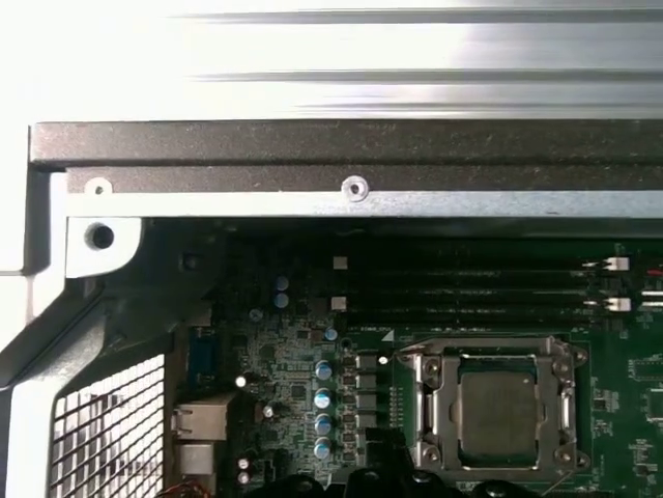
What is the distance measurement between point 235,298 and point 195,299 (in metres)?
0.062

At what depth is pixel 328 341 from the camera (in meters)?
0.222

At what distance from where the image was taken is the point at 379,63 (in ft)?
0.837

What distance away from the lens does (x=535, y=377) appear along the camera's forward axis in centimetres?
21.3

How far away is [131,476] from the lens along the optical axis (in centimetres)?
15.8

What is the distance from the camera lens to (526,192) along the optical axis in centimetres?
7.7

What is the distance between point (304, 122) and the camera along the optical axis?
77 mm

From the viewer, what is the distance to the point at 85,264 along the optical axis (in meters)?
0.080

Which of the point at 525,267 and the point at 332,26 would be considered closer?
the point at 525,267

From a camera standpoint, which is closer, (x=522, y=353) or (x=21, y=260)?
(x=21, y=260)

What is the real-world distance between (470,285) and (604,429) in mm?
105

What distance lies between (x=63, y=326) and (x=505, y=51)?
10.82 inches

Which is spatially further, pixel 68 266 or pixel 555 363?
pixel 555 363

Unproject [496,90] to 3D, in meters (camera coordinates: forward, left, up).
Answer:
(0.254, -0.103, 0.102)

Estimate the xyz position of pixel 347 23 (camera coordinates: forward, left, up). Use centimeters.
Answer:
(25.6, -1.0, 14.5)

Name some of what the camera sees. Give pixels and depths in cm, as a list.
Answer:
- cpu cover (496, 350): 21.8 cm

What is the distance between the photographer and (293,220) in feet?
0.272

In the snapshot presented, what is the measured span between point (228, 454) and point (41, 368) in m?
0.149
